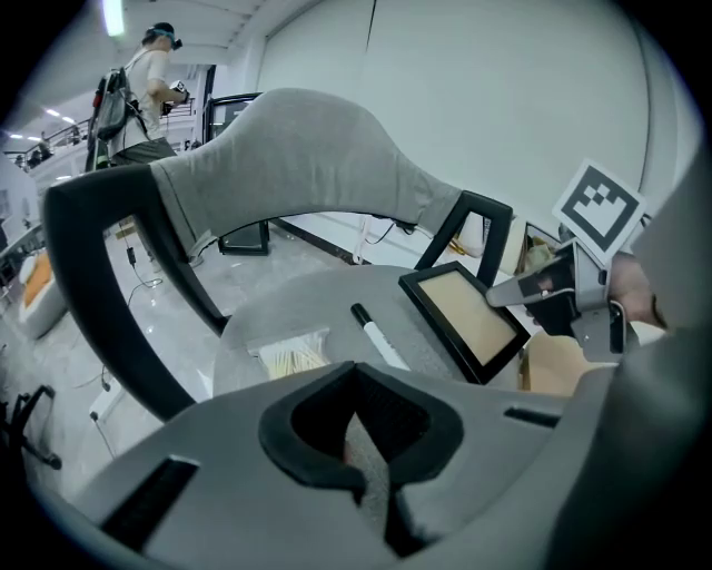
Of the spot at pixel (x=476, y=376) and the spot at pixel (x=483, y=151), which is a longer way from the camera?
Answer:
The spot at pixel (x=483, y=151), it's more distant.
What depth would a depth sensor at the camera report for the spot at pixel (x=372, y=143)? Round it.
Answer:
The depth is 0.30m.
Measure how far the spot at pixel (x=414, y=138) and the spot at pixel (x=476, y=376) are from each other. Round it.
Answer:
That's roughly 1.11m.
